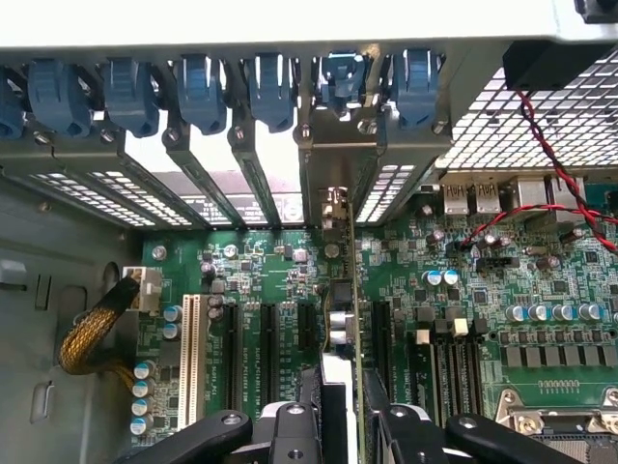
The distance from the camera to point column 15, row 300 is 136 millimetres.
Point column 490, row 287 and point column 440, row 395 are 66 millimetres apart.
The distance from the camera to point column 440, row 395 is 200 millimetres.
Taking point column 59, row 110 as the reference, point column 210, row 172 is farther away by 33 millimetres.
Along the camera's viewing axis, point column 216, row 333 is 209 millimetres out.
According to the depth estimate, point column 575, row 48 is 81 millimetres from the camera.
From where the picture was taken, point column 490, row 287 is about 214 millimetres away.
